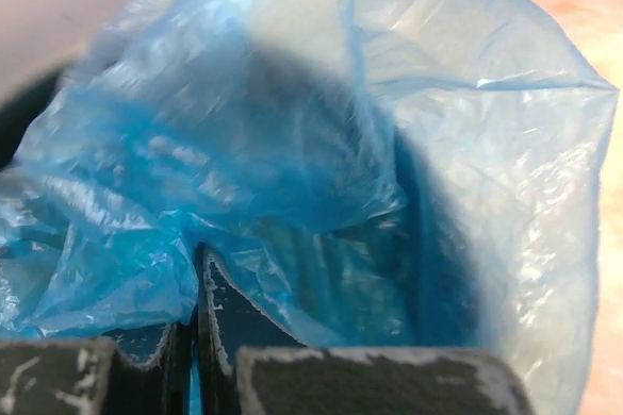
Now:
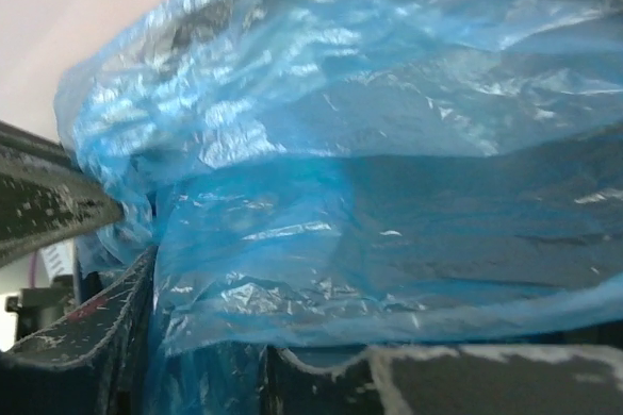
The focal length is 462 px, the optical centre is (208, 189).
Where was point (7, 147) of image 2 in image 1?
moved
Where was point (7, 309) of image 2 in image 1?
out of view
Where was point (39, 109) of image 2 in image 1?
out of view
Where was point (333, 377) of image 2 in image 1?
on the gripper
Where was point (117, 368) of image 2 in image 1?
on the gripper
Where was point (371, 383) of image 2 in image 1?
on the gripper
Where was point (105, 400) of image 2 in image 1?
on the gripper
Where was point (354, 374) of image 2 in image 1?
on the gripper
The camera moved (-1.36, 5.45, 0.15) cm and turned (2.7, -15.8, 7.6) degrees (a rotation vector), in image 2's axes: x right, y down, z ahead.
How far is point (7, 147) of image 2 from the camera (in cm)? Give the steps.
Same point in image 1: it moved, so can't triangulate
Estimated depth: about 11.8 cm
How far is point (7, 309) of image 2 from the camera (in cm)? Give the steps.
Same point in image 1: out of view, so can't triangulate
Estimated depth: about 36.1 cm
